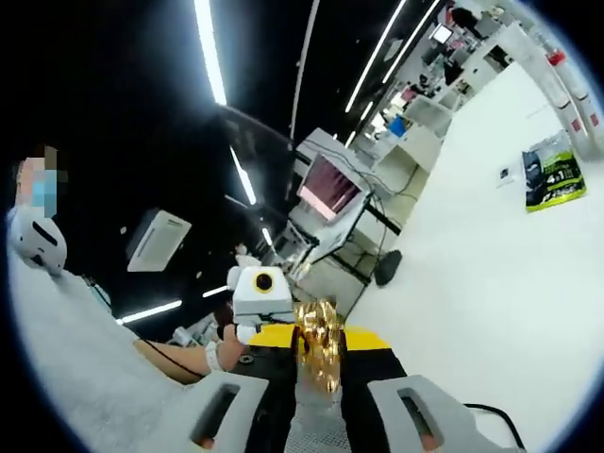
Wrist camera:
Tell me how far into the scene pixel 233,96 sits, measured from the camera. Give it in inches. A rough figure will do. Approximately 78 in.
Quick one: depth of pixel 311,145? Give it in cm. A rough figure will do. Pixel 311,145 sits about 444 cm away.
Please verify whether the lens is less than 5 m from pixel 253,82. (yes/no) Yes.
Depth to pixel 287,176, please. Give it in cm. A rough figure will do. Roughly 82 cm.
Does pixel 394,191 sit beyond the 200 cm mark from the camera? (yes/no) Yes.
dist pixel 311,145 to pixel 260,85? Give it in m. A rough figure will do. Close to 2.39 m.
